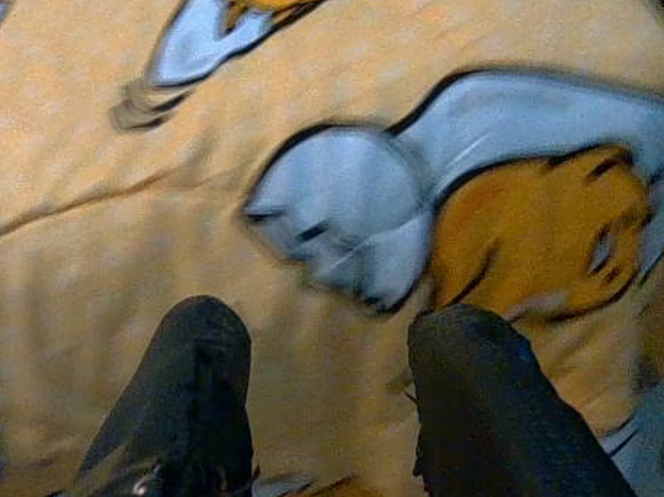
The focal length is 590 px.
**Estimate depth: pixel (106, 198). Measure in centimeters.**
Around 31.3 centimeters

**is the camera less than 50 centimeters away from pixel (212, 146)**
Yep

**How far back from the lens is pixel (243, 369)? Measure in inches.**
Around 3.3 inches

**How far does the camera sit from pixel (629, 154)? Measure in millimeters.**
Around 337 millimeters

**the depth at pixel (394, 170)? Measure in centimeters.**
Around 32.0 centimeters

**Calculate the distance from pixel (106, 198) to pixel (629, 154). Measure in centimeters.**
Around 28.7 centimeters

